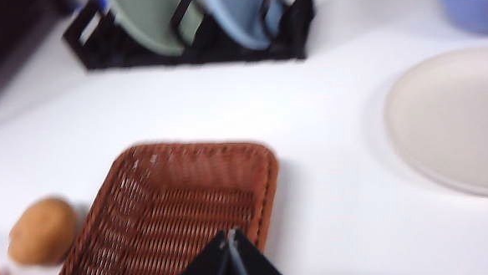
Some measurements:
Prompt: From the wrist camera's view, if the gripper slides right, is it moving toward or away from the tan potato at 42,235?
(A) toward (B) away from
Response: B

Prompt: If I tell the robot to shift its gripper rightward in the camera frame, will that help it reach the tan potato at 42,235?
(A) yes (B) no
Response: B

